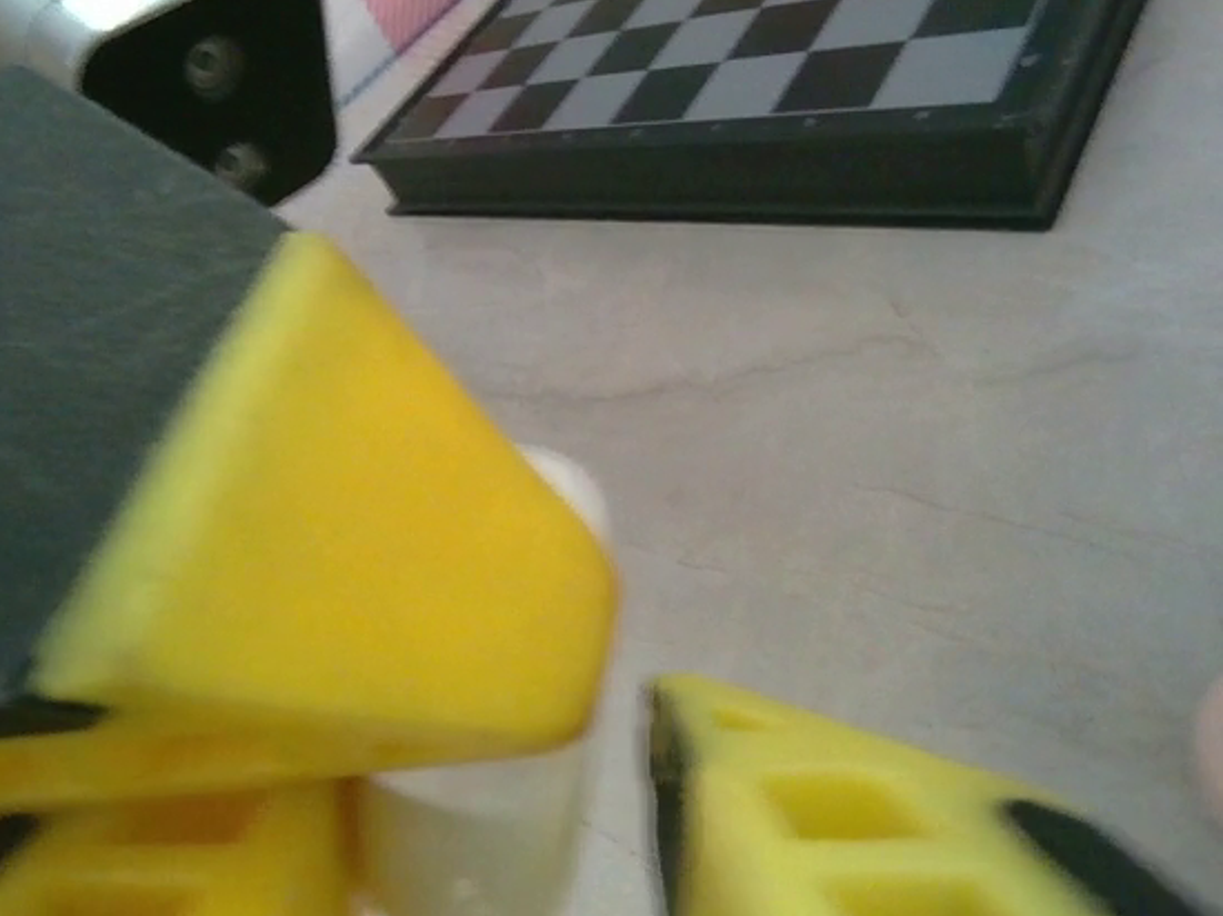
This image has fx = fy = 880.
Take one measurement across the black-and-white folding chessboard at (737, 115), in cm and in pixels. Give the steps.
Real span ≈ 35.1 cm
Edges: (395, 194), (1134, 24)
Span in the image = √((1134 - 395)² + (194 - 24)²) = 758 px
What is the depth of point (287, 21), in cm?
12.5
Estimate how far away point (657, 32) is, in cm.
43.0
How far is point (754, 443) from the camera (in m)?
0.291
